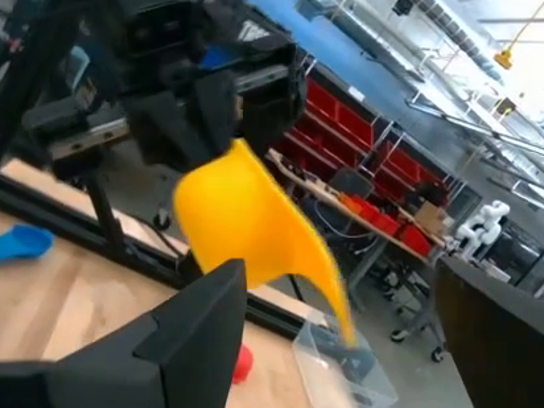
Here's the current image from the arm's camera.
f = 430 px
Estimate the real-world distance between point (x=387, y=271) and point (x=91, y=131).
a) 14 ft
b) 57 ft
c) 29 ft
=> a
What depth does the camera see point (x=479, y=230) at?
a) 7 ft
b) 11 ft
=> b
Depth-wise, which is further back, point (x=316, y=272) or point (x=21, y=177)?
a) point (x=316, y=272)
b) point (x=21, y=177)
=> b
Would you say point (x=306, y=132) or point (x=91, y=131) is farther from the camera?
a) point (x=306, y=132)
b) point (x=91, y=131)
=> a
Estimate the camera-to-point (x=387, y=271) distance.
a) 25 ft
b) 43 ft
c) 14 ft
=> c
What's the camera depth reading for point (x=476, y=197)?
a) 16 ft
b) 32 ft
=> a
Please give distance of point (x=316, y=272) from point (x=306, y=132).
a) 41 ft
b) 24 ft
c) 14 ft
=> c
